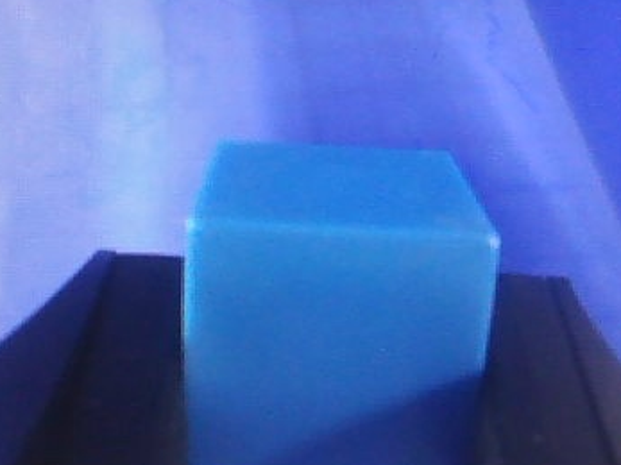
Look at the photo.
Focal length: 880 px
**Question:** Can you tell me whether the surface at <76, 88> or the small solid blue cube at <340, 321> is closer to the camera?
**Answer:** small solid blue cube at <340, 321>

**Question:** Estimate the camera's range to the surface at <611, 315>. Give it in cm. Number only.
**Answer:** 35.4

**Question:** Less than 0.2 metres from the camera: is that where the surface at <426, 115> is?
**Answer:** no

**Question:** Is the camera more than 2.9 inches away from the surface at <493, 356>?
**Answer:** yes

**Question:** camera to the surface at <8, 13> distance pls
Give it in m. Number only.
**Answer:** 0.422

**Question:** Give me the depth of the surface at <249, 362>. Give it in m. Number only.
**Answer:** 0.100

